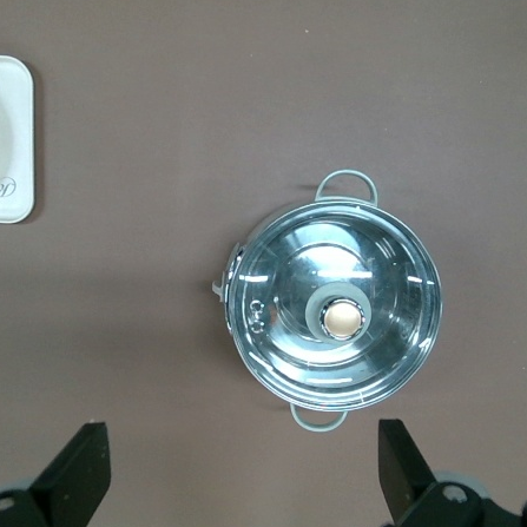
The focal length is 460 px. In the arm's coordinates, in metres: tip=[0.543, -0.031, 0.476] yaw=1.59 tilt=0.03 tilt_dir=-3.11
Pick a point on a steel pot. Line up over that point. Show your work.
Steel pot: pixel (330, 292)
Going straight down, the gripper lands at: (262, 282)
Gap right in the image ~ 0.073 m
Gap up in the image ~ 0.001 m
Image right, in the arm's axes = (cos(yaw), sin(yaw)) = (cos(1.59), sin(1.59)) = (-0.019, 1.000)
Image up, in the arm's axes = (-sin(yaw), cos(yaw)) = (-1.000, -0.019)
Move = gap right * image right + gap up * image up = 0.073 * (-0.019, 1.000) + 0.001 * (-1.000, -0.019) = (-0.002, 0.073) m
Target = tip + move = (0.543, -0.031) + (-0.002, 0.073) = (0.541, 0.042) m
Length of the move = sqrt((-0.002)**2 + 0.073**2) = 0.073 m
Already lined up (within 0.02 m)? 0.073 >= 0.02, so no
